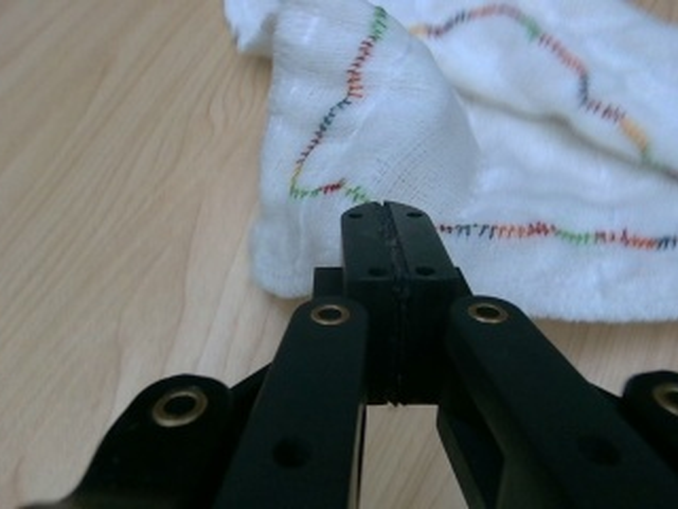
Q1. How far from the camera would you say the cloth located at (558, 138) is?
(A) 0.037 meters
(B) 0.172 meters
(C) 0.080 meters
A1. (B)

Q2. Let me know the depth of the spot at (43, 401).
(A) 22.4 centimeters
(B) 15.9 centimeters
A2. (B)

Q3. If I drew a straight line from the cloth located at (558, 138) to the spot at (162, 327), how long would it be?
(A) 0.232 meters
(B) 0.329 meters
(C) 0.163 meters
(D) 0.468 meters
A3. (C)

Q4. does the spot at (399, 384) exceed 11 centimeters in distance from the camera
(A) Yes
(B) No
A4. (B)

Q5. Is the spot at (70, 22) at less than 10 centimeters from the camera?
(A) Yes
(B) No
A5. (B)

